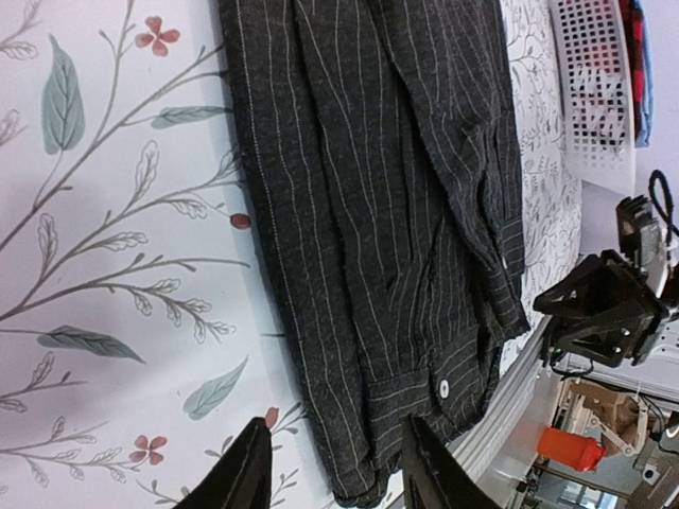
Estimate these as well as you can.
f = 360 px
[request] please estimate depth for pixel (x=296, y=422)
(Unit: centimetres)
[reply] roughly 15.2 cm
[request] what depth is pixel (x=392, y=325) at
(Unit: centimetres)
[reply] roughly 17.3 cm
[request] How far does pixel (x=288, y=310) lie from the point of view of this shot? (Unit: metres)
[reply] roughly 0.129 m
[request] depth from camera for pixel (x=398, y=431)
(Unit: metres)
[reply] roughly 0.183 m
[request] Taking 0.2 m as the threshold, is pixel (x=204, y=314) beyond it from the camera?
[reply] no
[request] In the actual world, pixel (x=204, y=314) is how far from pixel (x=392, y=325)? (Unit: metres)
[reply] roughly 0.093 m
